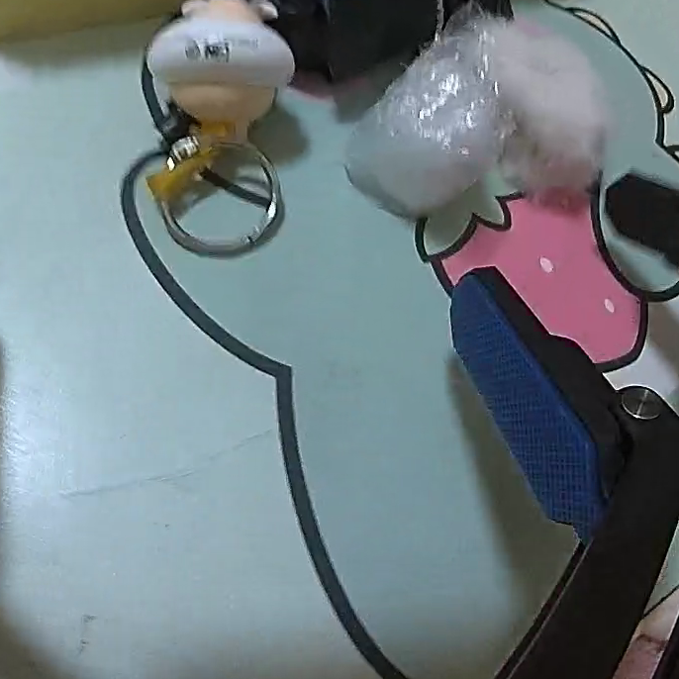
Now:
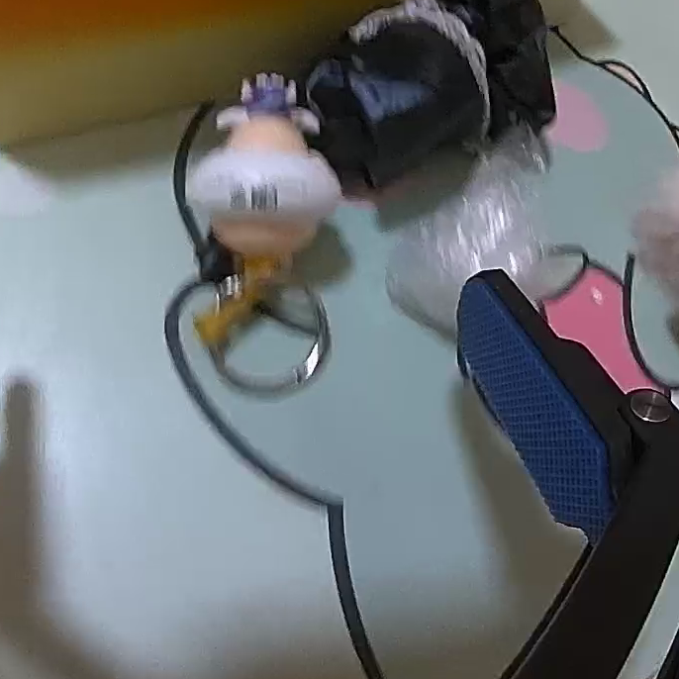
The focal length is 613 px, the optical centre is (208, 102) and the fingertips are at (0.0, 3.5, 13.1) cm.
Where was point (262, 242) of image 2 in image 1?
[217, 100]
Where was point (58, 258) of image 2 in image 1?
[28, 135]
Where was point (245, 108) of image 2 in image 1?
out of view
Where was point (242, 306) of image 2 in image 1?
[196, 163]
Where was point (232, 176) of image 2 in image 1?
[188, 35]
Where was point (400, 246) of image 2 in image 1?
[356, 133]
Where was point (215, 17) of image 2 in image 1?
out of view
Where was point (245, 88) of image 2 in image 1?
out of view
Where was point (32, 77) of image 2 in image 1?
out of view
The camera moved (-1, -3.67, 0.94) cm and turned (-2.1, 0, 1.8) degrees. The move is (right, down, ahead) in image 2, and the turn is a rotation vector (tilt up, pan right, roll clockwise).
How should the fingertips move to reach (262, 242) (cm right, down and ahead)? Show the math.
In image 1: (217, 100)
Lens distortion: small
Corrected for the turn = (217, 100) rotated by (2.1, 0, -1.8) degrees = (217, 77)
Shift in y = 77 - 242 = -165 px
Pixels from centre = 77 - 102 = -25 px
Depth = (focal length × move down - pixels from centre × move ahead) / shift = (613 × (-3.67) - (-25) × 0.94) / (-165) = (-2249.71 - (-23.5)) / (-165) = -2226.21 / (-165) = 13.5 cm
Right of the camera = (x - centre x) × depth / focal length = (262 - 208) × 13.5 / 613 = 1.2 cm
Down from the camera = (y - centre y) × depth / focal length = (242 - 102) × 13.5 / 613 = 3.1 cm
From the fingertips = (right, down, depth) - fingertips = (1.2, 3.1, 13.5) - (0.0, 3.5, 13.1) = (1.2, -0.4, 0.4) cm
Between the fingers? maybe
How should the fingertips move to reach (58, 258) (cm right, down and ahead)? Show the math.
In image 1: (28, 135)
Lens distortion: small
Corrected for the turn = (28, 135) rotated by (2.1, 0, -1.8) degrees = (29, 118)
Shift in y = 118 - 258 = -140 px
Pixels from centre = 118 - 102 = 16 px
Depth = (focal length × move down - pixels from centre × move ahead) / shift = (613 × (-3.67) - 16 × 0.94) / (-140) = (-2249.71 - 15.04) / (-140) = -2264.75 / (-140) = 16.2 cm
Right of the camera ≈ -4.1 cm
Down from the camera ≈ 4.3 cm
From the fingertips = (right, down, depth) - fingertips = (-4.1, 4.3, 16.2) - (0.0, 3.5, 13.1) = (-4.1, 0.8, 3.1) cm
Between the fingers? no
